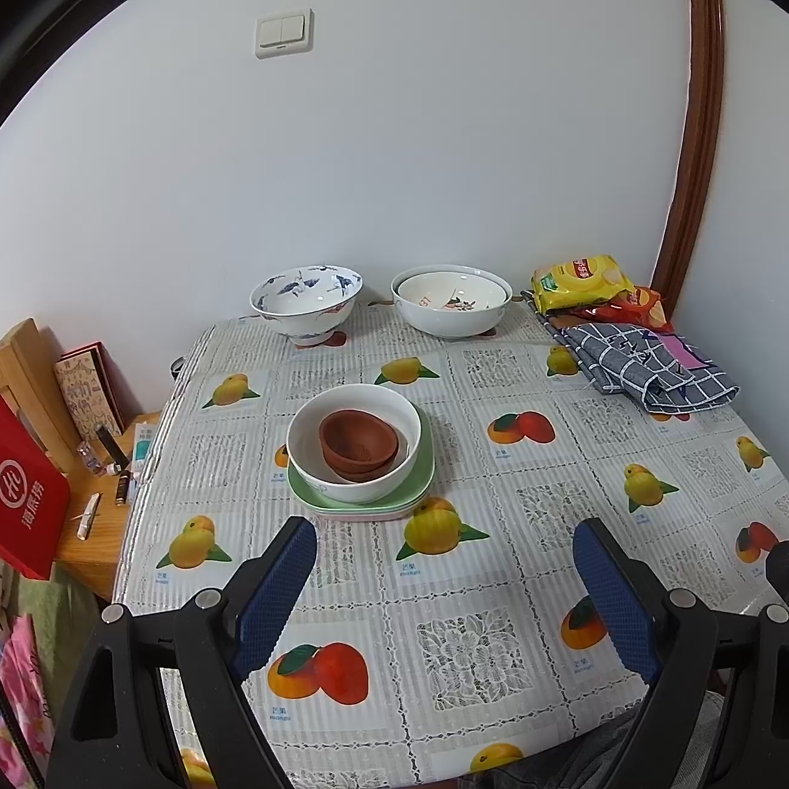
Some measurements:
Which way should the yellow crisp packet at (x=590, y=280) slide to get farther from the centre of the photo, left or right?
right

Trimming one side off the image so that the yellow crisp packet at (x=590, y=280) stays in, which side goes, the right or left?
left

